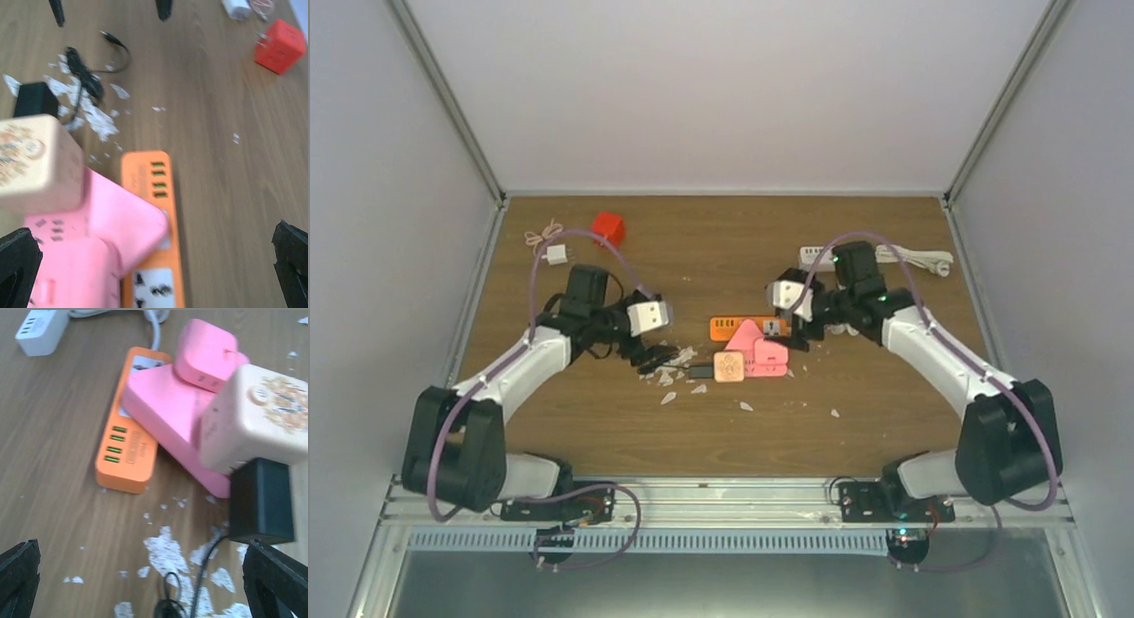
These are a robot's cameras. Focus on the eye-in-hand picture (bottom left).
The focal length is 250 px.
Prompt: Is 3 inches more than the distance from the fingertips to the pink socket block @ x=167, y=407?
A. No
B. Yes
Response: A

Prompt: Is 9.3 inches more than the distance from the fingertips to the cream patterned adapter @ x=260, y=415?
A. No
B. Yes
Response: B

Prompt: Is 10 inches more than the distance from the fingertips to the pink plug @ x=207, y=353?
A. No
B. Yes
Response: B

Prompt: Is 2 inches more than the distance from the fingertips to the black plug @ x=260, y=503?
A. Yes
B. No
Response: B

